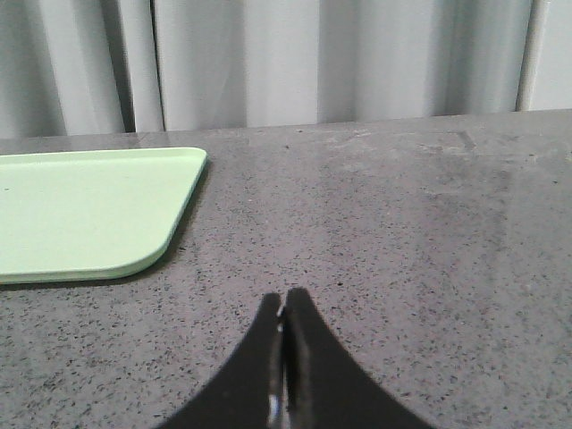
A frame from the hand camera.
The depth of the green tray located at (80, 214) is 39.1 centimeters.
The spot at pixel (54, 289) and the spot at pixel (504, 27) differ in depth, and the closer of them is the spot at pixel (54, 289).
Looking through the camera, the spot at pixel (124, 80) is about 65.2 centimeters away.
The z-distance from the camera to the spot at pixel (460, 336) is 23.4 centimeters.
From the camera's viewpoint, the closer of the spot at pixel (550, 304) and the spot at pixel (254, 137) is the spot at pixel (550, 304).
